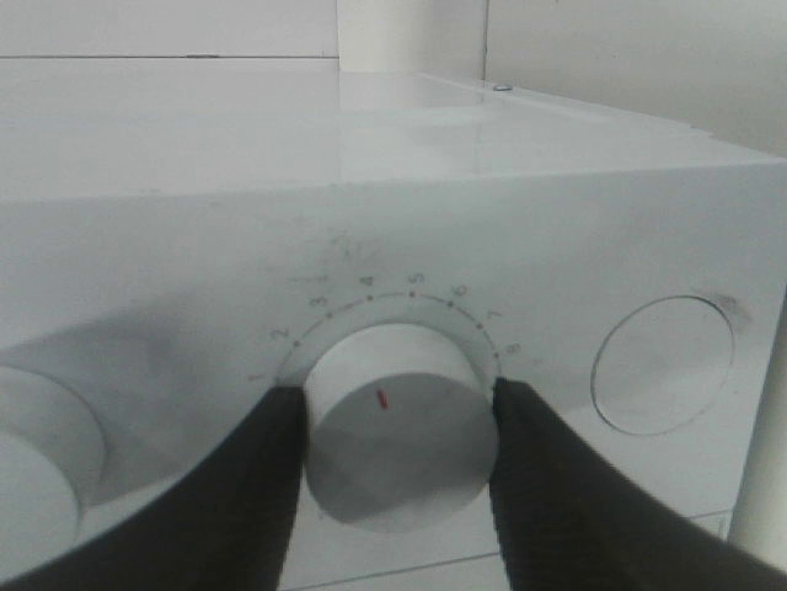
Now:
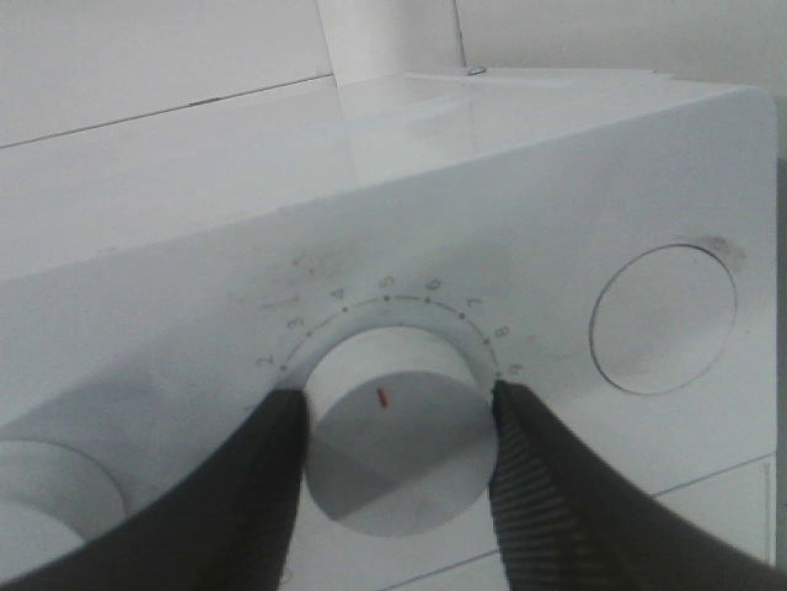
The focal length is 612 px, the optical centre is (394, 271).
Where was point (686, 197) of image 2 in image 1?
[711, 254]
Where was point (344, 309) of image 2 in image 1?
[369, 297]
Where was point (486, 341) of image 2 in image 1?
[496, 355]
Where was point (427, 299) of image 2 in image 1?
[450, 303]
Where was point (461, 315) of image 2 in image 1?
[479, 326]
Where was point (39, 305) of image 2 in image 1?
[66, 234]
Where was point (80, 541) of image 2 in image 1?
[65, 485]
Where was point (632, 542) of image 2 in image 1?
on the gripper
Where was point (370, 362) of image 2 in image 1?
[390, 355]
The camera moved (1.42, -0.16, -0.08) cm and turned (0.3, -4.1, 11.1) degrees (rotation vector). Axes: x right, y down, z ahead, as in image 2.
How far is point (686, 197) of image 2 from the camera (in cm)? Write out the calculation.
Same point in image 1: (711, 254)
Lens distortion: small
With the camera's turn undone = (711, 254) rotated by (-0.3, 4.1, -11.1) degrees = (759, 189)
Shift in x = 759 - 686 = 73 px
Pixels from centre = 759 - 394 = 365 px
Depth = (focal length * move right - pixels from centre * move ahead) / shift = (612 * 1.42 - 365 * (-0.08)) / 73 = (869.04 - (-29.2)) / 73 = 898.24 / 73 = 12.3 cm
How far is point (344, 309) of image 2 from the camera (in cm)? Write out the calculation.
Same point in image 1: (369, 297)
Lens distortion: small
With the camera's turn undone = (369, 297) rotated by (-0.3, 4.1, -11.1) degrees = (418, 300)
Shift in x = 418 - 344 = 74 px
Pixels from centre = 418 - 394 = 24 px
Depth = (focal length * move right - pixels from centre * move ahead) / shift = (612 * 1.42 - 24 * (-0.08)) / 74 = (869.04 - (-1.92)) / 74 = 870.96 / 74 = 11.8 cm
